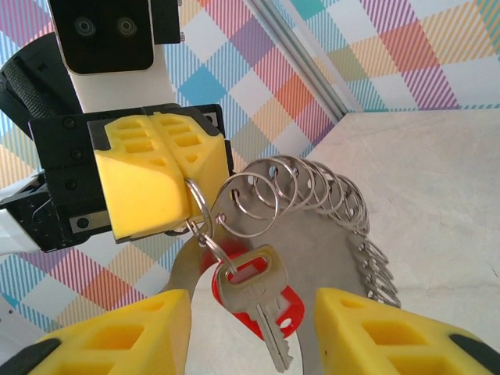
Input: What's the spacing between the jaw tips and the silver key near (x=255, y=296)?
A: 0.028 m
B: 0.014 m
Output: B
